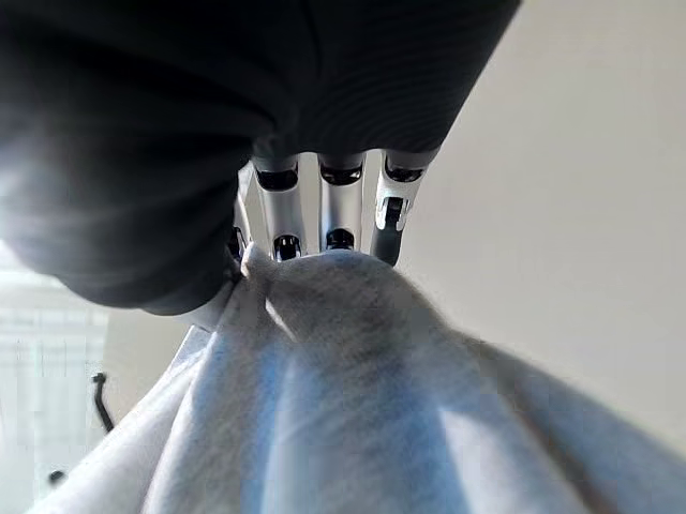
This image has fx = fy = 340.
(1) The spot at pixel column 659, row 477 is further than the spot at pixel column 386, row 456 by how much?
Solution: 4.7cm
(2) closest to cam between the spot at pixel column 645, row 449 and the spot at pixel column 220, row 484?
Solution: the spot at pixel column 220, row 484
(3) The spot at pixel column 256, row 436 closer than 4.3cm to the lens? True or false?
Solution: false
(4) How far away does the spot at pixel column 401, row 482 sit from the point where this was shot?
Solution: 7.8cm
(5) What's the distance from my viewpoint to the spot at pixel column 446, row 131?
Solution: 9.3cm
(6) The spot at pixel column 401, row 482 to the spot at pixel column 659, row 477, how far?
Solution: 12.7cm
